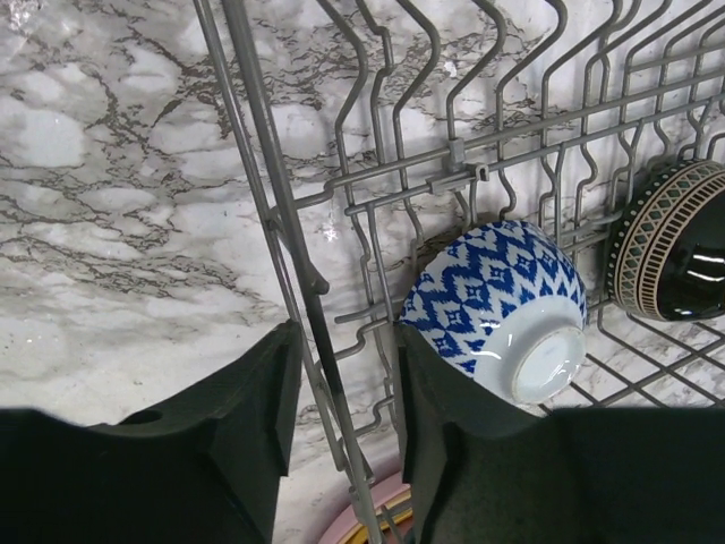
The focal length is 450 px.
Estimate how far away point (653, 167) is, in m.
0.292
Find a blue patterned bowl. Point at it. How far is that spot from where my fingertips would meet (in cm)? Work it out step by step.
Where the fingertips would meet: at (346, 334), depth ≈ 14.9 cm
Blue patterned bowl: at (496, 303), depth ≈ 19.7 cm
Ahead = object depth − fingertip depth = 19.7 − 14.9 = 4.8 cm
Right of the fingertips ≈ 6.5 cm
Down from the fingertips ≈ -0.7 cm
Distance = √(ahead² + right² + down²) = √(4.8² + 6.5² + (-0.7)²) = 8.1 cm
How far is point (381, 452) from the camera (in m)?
0.317
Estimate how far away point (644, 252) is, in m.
0.267
